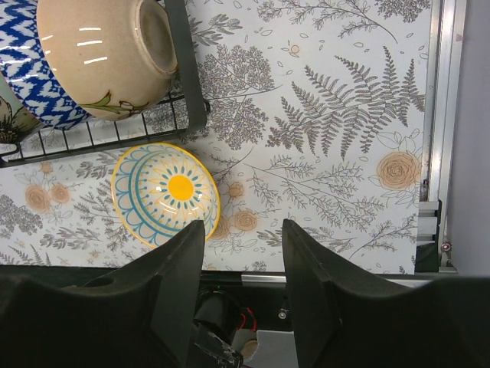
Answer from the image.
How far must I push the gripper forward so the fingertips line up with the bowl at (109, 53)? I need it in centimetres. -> Roughly 13 centimetres
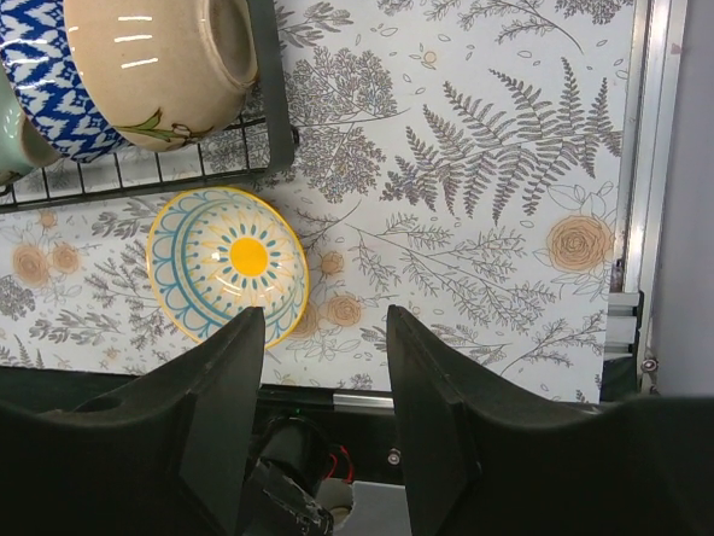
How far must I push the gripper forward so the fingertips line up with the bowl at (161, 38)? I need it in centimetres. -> Roughly 15 centimetres
